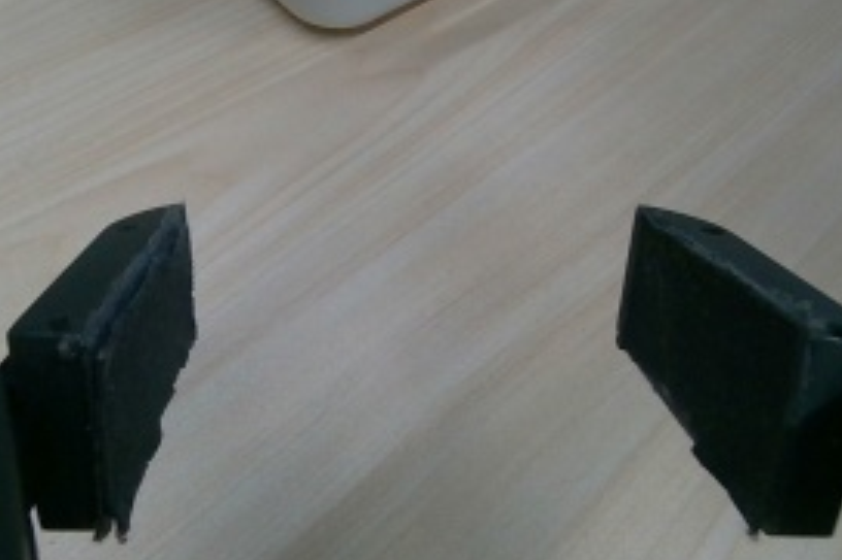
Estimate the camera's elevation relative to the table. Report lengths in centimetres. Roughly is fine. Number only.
17
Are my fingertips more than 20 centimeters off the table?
nope
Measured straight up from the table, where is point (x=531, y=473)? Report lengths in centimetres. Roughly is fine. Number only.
0
